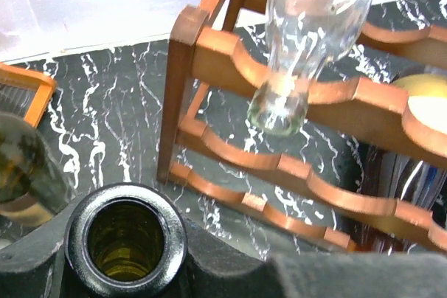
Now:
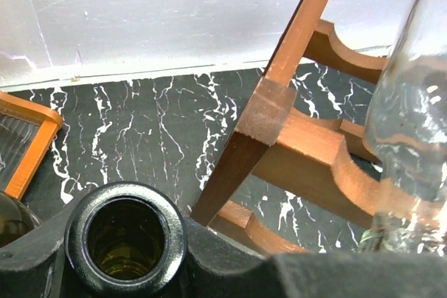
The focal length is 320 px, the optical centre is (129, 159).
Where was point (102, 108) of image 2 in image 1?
[89, 73]
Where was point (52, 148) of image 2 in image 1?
[48, 109]
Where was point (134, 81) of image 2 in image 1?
[116, 48]
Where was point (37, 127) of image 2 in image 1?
[34, 92]
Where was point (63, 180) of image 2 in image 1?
[59, 135]
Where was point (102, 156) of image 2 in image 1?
[92, 112]
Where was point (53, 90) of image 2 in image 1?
[45, 61]
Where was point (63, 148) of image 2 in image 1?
[58, 108]
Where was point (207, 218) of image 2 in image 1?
[172, 131]
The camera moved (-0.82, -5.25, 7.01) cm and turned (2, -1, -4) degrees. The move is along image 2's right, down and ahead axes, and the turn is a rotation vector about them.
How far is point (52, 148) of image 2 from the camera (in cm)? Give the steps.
In image 1: (48, 109)
Lens distortion: small
With the camera's turn undone = (48, 109) rotated by (-2, 1, 4) degrees = (58, 115)
Disparity in y = 115 - 148 = -33 px
Pixels from centre = 115 - 159 = -44 px
Depth = (focal length · move down - pixels from centre · move ahead) / disparity = (320 · (-5.25) - (-44) · 7.01) / (-33) = (-1680 - (-308.44)) / (-33) = -1371.56 / (-33) = 41.6 cm
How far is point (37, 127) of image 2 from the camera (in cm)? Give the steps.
In image 1: (34, 92)
Lens distortion: small
With the camera's turn undone = (34, 92) rotated by (-2, 1, 4) degrees = (45, 98)
Disparity in y = 98 - 127 = -29 px
Pixels from centre = 98 - 159 = -61 px
Depth = (focal length · move down - pixels from centre · move ahead) / disparity = (320 · (-5.25) - (-61) · 7.01) / (-29) = (-1680 - (-427.61)) / (-29) = -1252.39 / (-29) = 43.2 cm
